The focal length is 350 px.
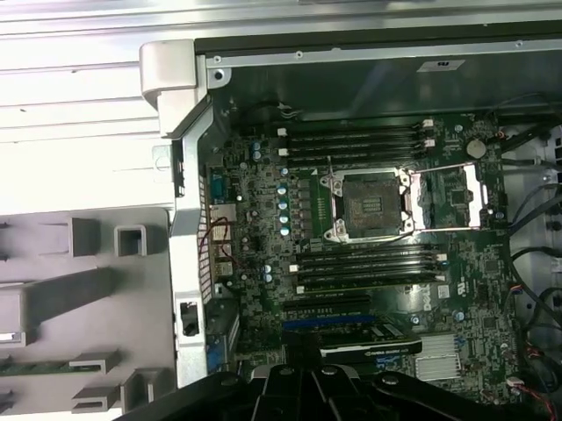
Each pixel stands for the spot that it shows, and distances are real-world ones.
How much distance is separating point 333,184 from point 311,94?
10.5 cm

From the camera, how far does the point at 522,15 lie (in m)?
0.39

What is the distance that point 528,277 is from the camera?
0.37 m

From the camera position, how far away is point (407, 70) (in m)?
0.24

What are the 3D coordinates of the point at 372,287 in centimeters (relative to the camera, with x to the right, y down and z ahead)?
(9.4, 7.4, 35.4)

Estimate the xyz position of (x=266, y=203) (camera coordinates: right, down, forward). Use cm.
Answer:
(-1.5, -1.2, 35.7)

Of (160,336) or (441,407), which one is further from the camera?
(160,336)

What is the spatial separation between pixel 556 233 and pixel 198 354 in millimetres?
394

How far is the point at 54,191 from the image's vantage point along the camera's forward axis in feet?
1.22

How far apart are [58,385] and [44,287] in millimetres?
174

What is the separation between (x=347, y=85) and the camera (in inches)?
10.55

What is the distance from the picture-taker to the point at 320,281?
0.35 meters

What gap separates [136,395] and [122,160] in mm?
241

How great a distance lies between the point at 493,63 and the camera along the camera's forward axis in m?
0.24

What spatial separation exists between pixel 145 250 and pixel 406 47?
0.27 m

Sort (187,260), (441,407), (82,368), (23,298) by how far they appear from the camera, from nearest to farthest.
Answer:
(441,407)
(187,260)
(23,298)
(82,368)

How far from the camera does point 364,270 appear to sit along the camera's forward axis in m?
0.36

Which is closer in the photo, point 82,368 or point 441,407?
point 441,407

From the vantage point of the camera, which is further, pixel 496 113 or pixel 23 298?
pixel 496 113

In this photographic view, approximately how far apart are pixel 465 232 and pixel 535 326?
11.9 centimetres

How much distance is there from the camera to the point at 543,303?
1.133 ft

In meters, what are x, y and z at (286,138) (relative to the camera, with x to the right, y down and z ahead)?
(0.006, -0.077, 0.349)

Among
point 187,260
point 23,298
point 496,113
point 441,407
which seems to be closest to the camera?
point 441,407
